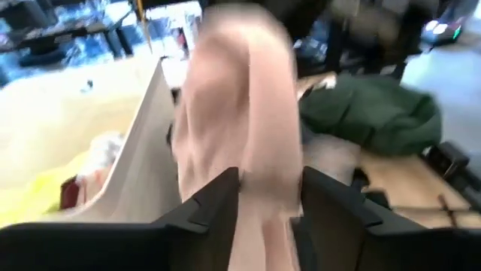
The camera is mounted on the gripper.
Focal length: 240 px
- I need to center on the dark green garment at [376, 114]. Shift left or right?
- right
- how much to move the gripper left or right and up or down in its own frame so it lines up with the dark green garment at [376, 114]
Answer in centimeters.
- right 22.2 cm; down 4.8 cm
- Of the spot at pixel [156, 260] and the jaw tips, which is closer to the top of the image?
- the jaw tips
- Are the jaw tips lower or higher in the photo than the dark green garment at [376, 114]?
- lower
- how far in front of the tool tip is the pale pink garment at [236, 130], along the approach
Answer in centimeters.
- about 2.3 cm
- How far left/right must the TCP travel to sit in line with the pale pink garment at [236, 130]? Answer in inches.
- left 0.5 in
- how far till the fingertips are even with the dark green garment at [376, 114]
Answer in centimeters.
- about 31.3 cm
